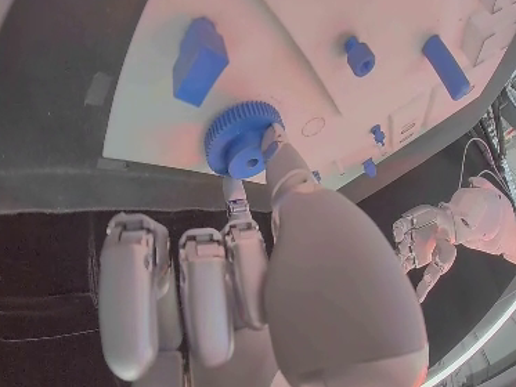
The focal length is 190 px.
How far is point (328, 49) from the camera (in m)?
0.083
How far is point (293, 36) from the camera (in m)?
0.071
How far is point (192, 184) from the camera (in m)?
0.184
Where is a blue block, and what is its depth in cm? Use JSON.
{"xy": [198, 60], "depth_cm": 5.2}
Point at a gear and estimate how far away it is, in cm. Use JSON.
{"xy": [241, 140], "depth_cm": 11.5}
